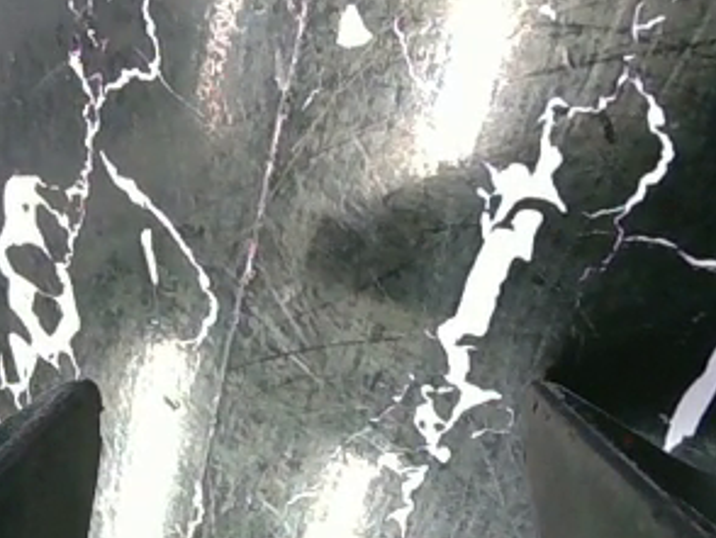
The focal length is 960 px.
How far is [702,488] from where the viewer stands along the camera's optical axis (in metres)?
0.099

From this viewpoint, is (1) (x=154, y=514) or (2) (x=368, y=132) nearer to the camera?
(2) (x=368, y=132)

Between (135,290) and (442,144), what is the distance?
77 millimetres

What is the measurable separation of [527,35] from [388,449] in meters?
0.078

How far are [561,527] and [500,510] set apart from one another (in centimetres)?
3.8

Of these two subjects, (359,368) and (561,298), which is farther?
(359,368)

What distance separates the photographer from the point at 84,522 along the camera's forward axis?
0.139 meters

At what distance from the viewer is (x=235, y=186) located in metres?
0.170

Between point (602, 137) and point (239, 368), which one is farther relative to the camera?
point (239, 368)

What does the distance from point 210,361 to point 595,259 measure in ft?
0.270

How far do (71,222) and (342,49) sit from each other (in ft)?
0.251

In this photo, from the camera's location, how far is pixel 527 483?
0.526ft

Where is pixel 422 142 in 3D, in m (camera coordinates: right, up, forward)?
(0.010, 0.020, 0.148)

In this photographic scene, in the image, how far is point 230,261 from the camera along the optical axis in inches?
6.97

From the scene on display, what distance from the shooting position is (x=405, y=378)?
0.544 feet

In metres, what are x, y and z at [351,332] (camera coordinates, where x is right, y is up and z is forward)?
(-0.001, -0.011, 0.168)

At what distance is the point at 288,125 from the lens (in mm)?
160

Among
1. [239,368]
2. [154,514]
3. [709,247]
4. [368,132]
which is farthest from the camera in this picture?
[154,514]

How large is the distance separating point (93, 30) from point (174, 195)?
34mm

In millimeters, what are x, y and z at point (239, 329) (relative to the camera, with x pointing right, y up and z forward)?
(-23, -12, 182)

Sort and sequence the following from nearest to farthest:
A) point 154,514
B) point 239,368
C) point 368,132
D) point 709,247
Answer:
point 709,247
point 368,132
point 239,368
point 154,514

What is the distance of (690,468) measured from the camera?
105 mm

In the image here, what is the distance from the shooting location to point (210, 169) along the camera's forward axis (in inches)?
6.76
